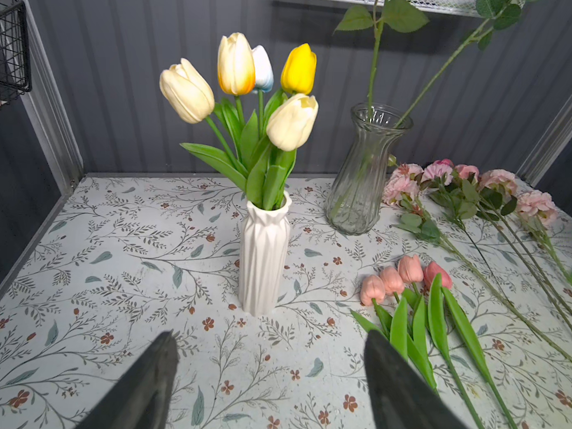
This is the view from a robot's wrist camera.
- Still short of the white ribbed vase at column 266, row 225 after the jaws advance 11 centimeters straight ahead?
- yes
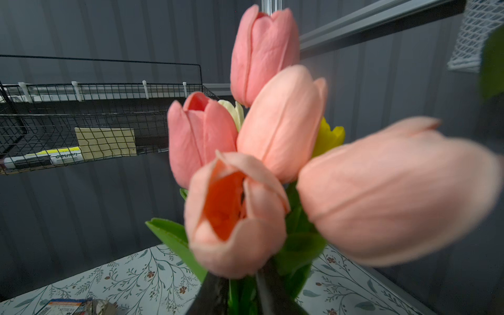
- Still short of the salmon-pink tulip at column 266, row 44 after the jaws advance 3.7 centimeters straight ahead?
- no
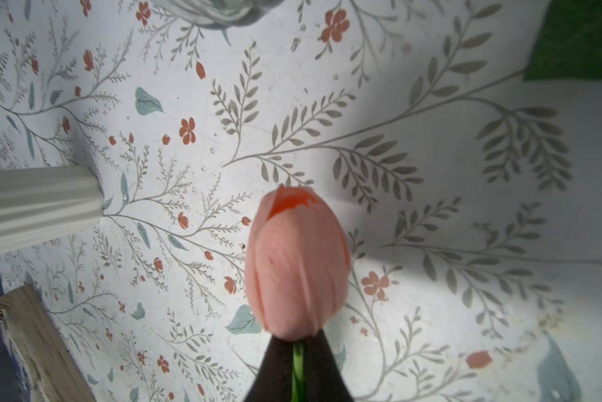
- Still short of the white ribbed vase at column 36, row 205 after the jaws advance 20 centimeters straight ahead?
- no
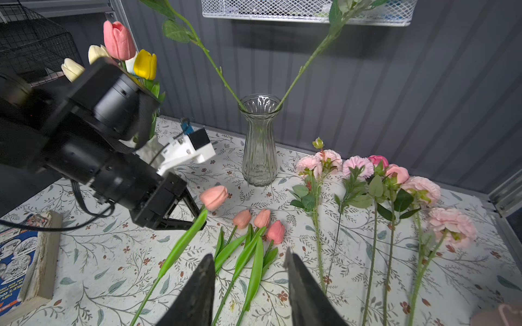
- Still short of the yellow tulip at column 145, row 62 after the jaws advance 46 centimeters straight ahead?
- no
